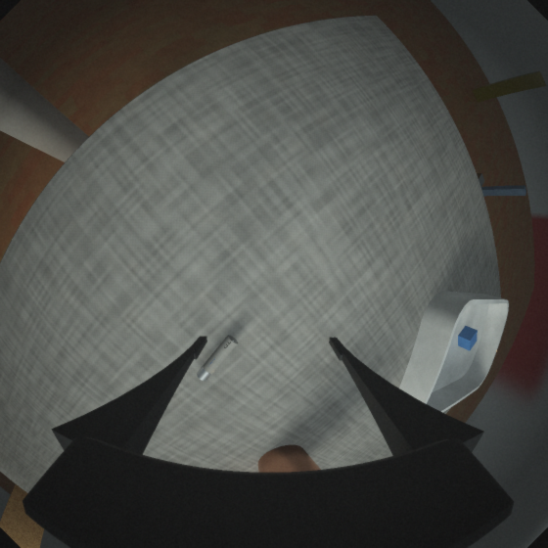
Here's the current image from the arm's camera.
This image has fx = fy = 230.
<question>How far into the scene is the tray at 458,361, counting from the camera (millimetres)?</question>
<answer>I'd say 308 mm.</answer>
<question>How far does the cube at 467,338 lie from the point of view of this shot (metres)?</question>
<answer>0.270 m, roughly.</answer>
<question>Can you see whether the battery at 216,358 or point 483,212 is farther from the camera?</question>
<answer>Point 483,212, I'd say.</answer>
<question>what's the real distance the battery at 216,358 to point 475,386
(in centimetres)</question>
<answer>Looks like 48.0 cm.</answer>
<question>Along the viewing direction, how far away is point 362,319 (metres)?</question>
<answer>I'd estimate 0.215 m.</answer>
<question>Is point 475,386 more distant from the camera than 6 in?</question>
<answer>Yep</answer>
